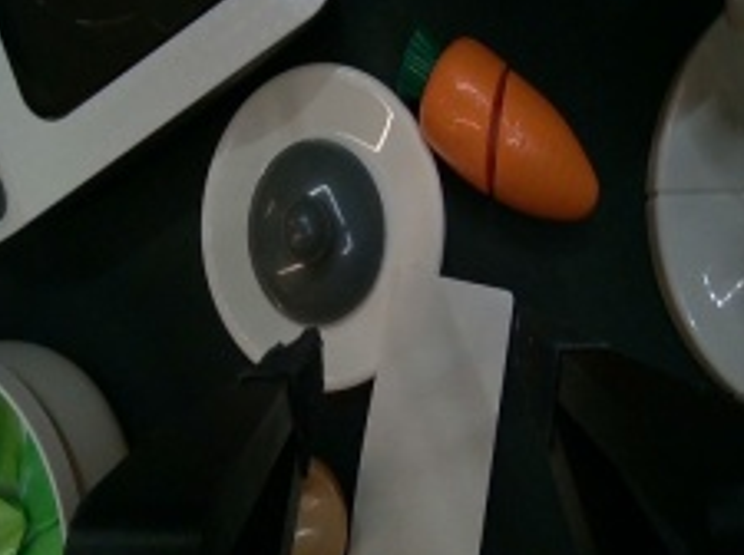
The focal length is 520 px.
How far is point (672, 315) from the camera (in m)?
0.212
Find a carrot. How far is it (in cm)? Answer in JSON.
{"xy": [510, 130], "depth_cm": 19.4}
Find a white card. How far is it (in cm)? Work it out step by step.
Position in the image: (431, 460)
Edges: (366, 438), (490, 455)
Apparent span = sqrt((490 - 366)**2 + (455 - 438)**2) = 125 px
Physical span ~ 5.2 cm
Depth = focal length * physical span / apparent span = 520 * 5.2 / 125 = 21.6 cm
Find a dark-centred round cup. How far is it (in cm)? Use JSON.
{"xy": [319, 209], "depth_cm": 20.6}
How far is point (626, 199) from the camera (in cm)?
21.7
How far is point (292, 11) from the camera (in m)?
0.195
